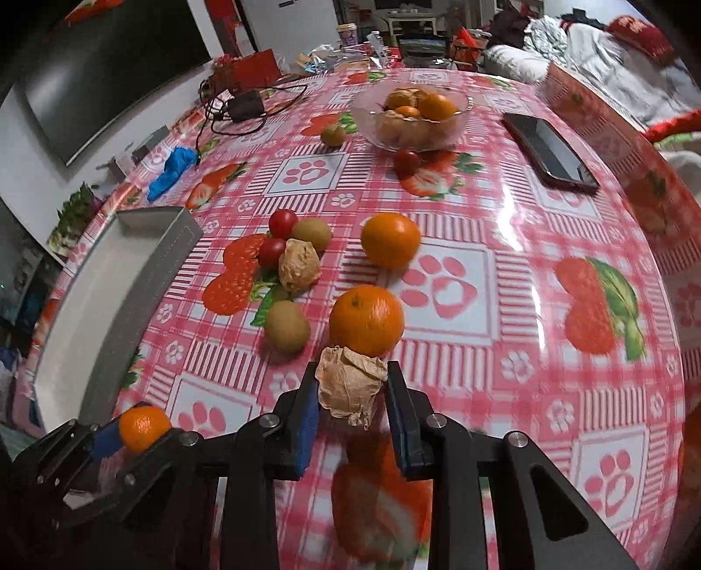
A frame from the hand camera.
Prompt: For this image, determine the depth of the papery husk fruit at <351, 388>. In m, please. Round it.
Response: 0.10 m

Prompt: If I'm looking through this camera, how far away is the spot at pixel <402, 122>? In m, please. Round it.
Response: 0.19 m

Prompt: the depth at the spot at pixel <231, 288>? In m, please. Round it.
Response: 0.18 m

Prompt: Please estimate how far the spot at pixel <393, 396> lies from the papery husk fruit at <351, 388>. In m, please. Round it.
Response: 0.02 m

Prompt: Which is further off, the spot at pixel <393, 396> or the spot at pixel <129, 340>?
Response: the spot at pixel <129, 340>

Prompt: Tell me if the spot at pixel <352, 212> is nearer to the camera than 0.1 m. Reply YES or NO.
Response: NO

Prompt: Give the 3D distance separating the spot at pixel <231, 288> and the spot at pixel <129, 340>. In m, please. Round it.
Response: 0.10 m

